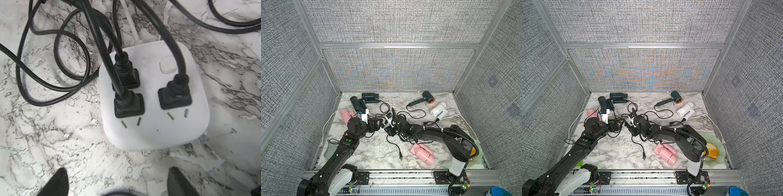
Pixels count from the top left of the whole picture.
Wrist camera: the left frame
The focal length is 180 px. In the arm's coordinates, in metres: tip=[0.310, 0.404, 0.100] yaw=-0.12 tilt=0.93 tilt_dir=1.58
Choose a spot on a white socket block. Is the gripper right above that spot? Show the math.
White socket block: at (154, 100)
Spot straight below the gripper: (134, 177)
Gap right in the image ≈ 0.023 m
Gap up in the image ≈ 0.059 m
Image right, in the arm's axes = (cos(yaw), sin(yaw)) = (cos(-0.12), sin(-0.12)) = (0.993, -0.120)
Image up, in the arm's axes = (-sin(yaw), cos(yaw)) = (0.120, 0.993)
Move = gap right * image right + gap up * image up = 0.023 * (0.993, -0.120) + 0.059 * (0.120, 0.993) = (0.030, 0.056) m
Goal = tip + move = (0.310, 0.404) + (0.030, 0.056) = (0.340, 0.460) m
Distance to move = sqrt(0.030^2 + 0.056^2) = 0.064 m
Lined up (within 0.02 m)? 0.064 >= 0.02, so no
